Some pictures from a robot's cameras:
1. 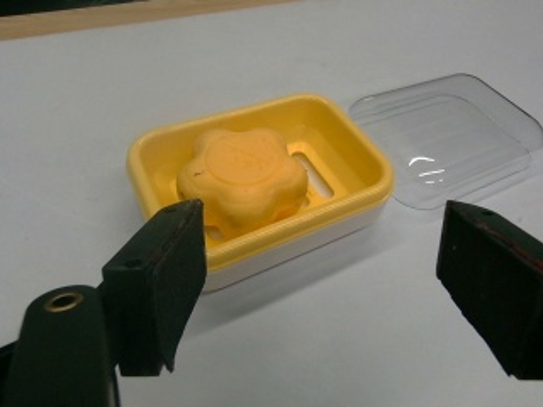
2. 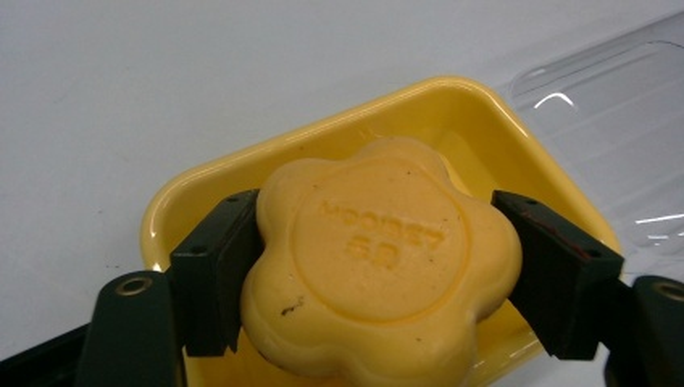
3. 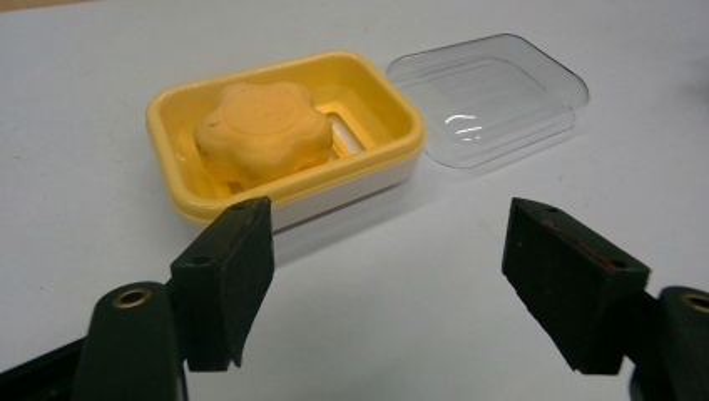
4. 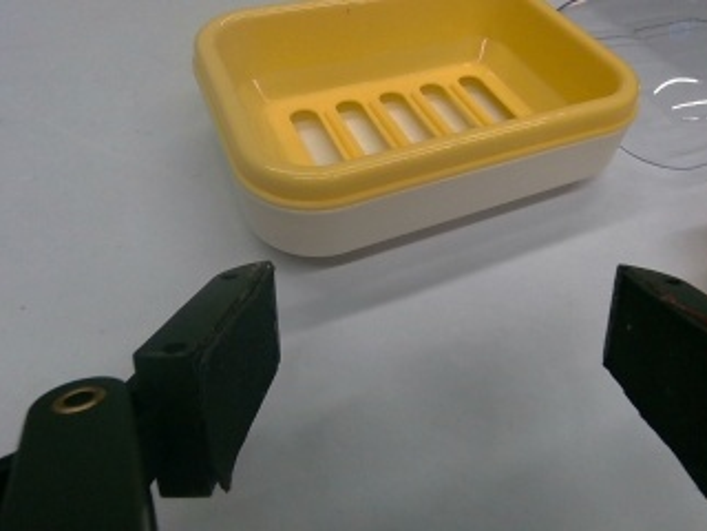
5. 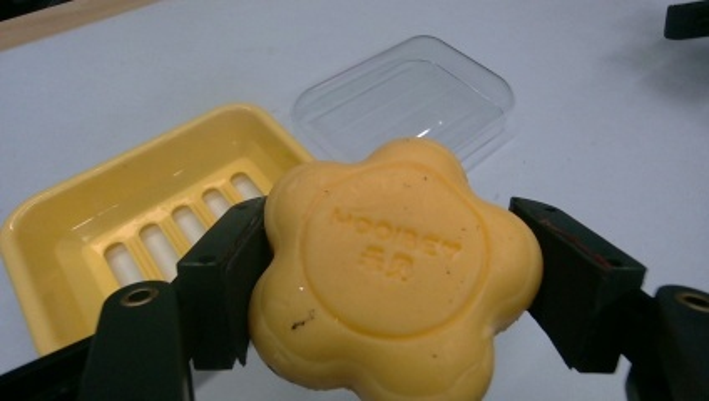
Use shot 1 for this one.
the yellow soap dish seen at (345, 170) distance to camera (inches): 8.9
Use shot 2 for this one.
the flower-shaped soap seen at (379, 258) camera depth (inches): 2.4
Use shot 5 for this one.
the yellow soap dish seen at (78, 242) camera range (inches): 6.9
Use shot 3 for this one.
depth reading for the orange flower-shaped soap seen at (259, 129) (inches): 6.4
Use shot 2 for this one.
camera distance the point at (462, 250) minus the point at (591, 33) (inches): -5.2
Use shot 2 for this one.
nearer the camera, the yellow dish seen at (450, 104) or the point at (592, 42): yellow dish seen at (450, 104)
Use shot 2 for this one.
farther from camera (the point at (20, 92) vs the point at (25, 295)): point at (20, 92)
